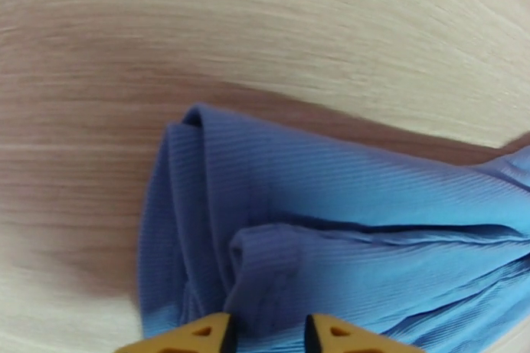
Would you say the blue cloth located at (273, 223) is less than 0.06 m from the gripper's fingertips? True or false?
True
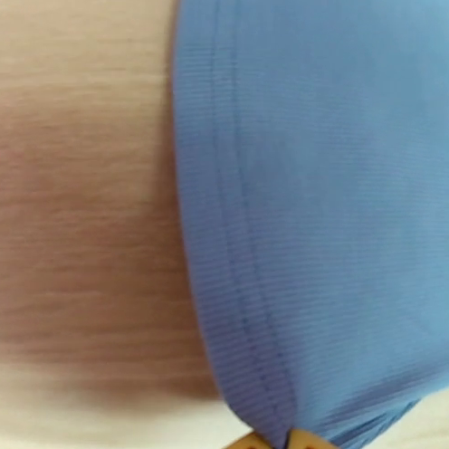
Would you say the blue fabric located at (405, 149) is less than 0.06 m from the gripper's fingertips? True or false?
False
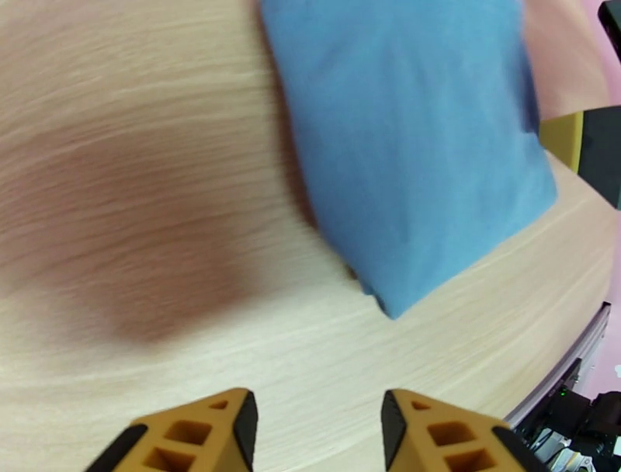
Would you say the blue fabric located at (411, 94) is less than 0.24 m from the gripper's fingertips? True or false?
True
